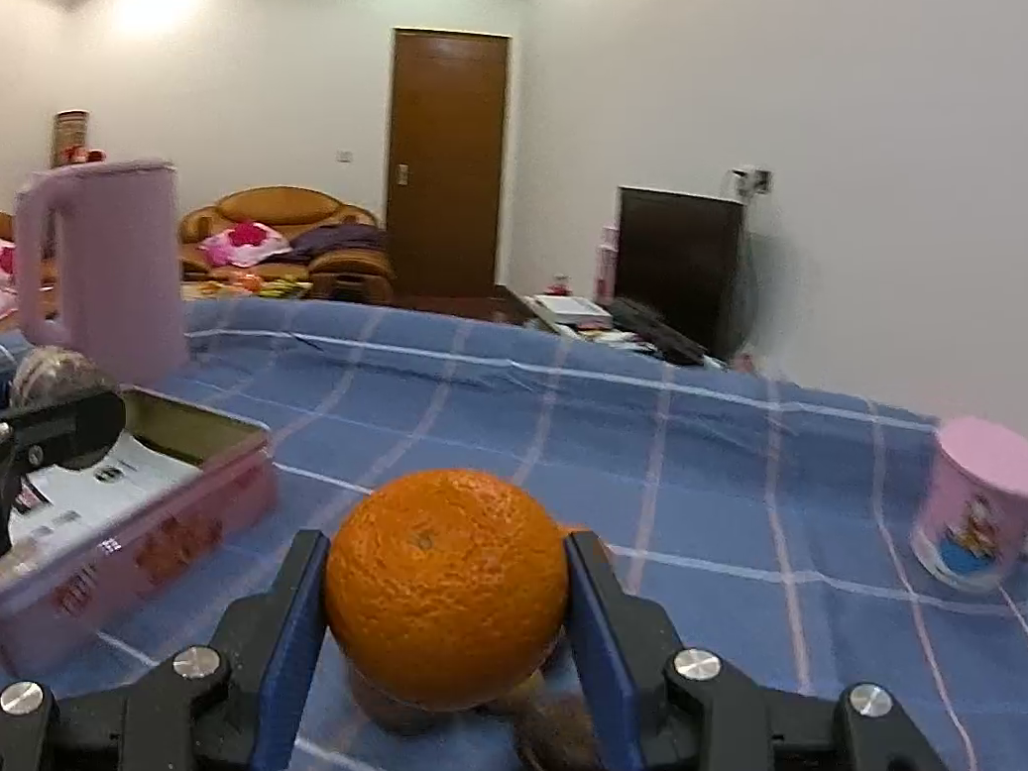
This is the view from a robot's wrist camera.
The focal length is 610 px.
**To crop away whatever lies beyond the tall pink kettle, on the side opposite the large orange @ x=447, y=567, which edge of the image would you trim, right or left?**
left

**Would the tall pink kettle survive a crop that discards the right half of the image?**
yes

